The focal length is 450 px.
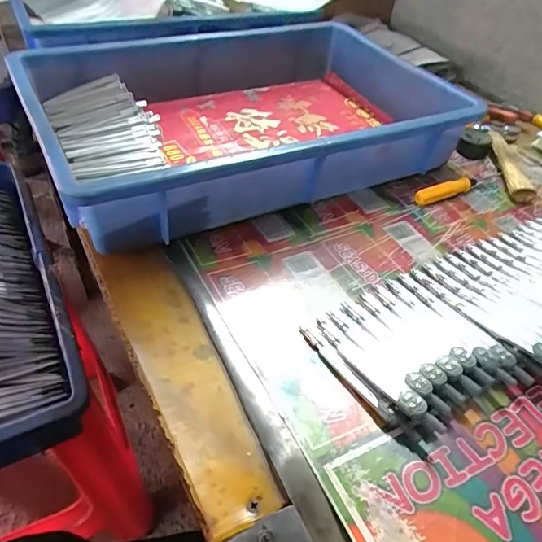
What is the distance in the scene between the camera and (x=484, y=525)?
0.837 ft

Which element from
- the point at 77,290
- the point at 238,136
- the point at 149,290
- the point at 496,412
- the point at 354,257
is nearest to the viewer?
the point at 496,412

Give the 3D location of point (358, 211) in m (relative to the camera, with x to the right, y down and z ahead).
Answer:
(0.088, -0.060, 0.457)

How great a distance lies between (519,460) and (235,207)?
0.285m

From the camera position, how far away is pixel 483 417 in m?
0.304

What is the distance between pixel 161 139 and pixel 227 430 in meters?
0.337

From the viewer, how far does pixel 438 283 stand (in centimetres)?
38.2

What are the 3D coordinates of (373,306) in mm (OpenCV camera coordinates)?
(81, 28, 360)

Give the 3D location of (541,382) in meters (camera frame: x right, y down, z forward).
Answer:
(0.195, 0.080, 0.324)

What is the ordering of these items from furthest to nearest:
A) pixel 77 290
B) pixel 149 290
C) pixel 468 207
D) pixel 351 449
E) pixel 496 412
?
pixel 77 290, pixel 468 207, pixel 149 290, pixel 496 412, pixel 351 449

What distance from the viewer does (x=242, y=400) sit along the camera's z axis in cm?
29.4

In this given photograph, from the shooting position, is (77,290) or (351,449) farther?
(77,290)

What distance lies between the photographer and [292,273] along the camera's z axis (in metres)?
0.388

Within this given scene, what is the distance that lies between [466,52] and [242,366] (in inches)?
24.50

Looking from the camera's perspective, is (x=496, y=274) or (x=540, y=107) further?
(x=540, y=107)

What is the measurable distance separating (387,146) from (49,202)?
1.340 m

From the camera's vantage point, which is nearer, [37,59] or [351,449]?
[351,449]

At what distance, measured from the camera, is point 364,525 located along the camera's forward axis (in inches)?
9.75

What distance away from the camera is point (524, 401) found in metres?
0.314

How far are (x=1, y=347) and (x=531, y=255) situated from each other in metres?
0.512

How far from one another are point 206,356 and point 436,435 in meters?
0.163

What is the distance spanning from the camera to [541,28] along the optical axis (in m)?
0.586

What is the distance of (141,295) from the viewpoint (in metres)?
0.360
